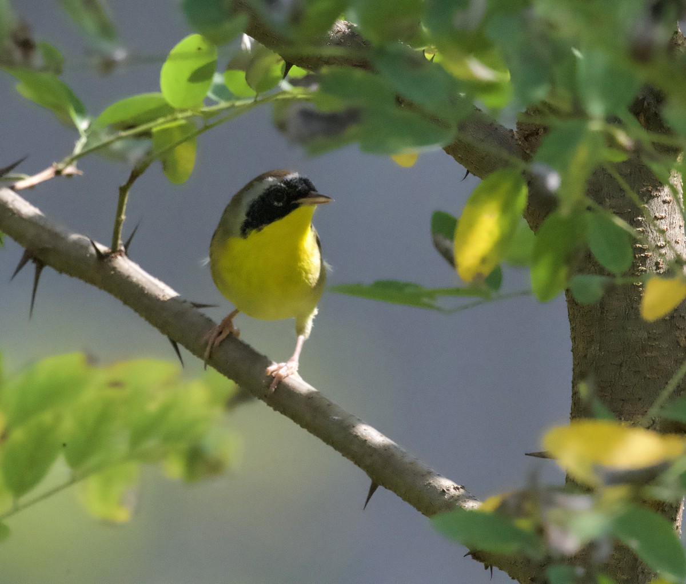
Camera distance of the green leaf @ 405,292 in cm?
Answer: 41.5 centimeters
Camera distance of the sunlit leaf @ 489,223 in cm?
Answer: 39.0 centimeters
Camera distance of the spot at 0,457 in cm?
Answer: 47.6 centimeters
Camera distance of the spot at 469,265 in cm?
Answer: 39.7 centimeters
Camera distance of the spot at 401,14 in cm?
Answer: 35.8 centimeters
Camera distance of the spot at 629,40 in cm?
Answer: 32.9 centimeters
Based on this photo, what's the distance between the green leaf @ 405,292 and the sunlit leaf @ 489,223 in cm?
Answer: 4.3 centimeters
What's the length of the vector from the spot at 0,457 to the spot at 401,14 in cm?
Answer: 25.0 centimeters
